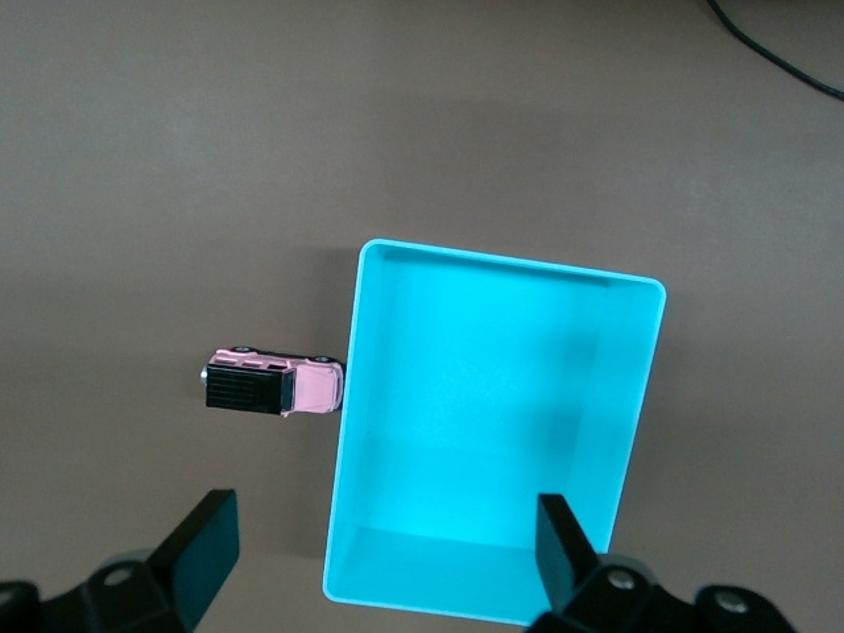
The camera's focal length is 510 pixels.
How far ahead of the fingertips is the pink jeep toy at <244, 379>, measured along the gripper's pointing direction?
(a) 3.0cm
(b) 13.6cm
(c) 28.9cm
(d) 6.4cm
c
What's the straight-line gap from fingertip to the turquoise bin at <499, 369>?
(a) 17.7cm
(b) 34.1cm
b
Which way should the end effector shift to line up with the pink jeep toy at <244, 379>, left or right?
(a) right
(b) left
b
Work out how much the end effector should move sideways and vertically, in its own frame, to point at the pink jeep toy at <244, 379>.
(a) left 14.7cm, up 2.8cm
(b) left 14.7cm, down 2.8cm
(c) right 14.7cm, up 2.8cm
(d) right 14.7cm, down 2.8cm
b
